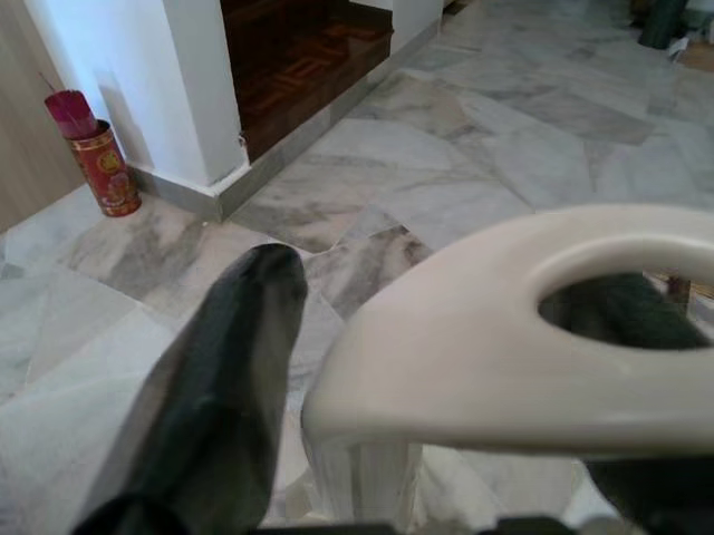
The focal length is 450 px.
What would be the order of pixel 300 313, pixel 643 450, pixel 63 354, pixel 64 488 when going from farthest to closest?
pixel 63 354
pixel 64 488
pixel 300 313
pixel 643 450

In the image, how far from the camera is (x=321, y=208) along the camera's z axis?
122.3 centimetres

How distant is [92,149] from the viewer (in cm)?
103.6

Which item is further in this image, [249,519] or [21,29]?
[21,29]

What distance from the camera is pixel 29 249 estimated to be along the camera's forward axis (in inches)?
42.76

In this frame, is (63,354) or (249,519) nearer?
(249,519)

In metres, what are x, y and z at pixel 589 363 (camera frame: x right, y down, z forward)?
(0.034, 0.015, 0.067)

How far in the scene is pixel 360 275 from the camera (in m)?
1.057

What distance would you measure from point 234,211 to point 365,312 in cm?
117.2

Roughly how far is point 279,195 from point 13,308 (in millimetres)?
661

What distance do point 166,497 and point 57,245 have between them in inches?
49.55

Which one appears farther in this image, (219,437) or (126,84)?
(126,84)

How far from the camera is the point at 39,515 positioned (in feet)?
2.362

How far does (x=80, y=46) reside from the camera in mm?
1012

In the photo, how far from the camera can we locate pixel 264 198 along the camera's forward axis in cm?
124.4

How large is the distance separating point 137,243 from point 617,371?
1193mm

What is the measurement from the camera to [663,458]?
6.2 centimetres

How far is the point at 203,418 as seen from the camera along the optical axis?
0.064 m

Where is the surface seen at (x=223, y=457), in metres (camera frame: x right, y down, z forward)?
(-0.018, 0.027, 0.062)

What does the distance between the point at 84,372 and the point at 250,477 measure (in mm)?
973

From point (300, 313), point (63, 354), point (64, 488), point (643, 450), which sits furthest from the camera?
point (63, 354)

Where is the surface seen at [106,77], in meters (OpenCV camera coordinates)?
(-0.578, -0.429, 1.036)

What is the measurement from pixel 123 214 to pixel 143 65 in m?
0.396
